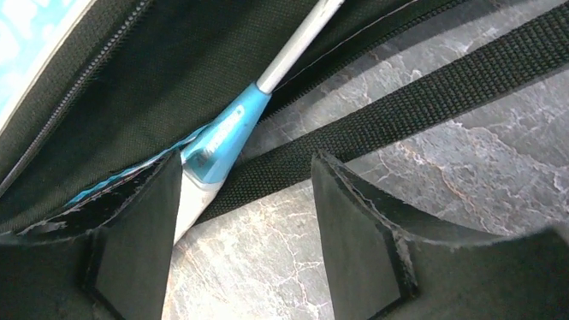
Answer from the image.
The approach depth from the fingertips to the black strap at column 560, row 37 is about 0.7in.
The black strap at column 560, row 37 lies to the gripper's right.
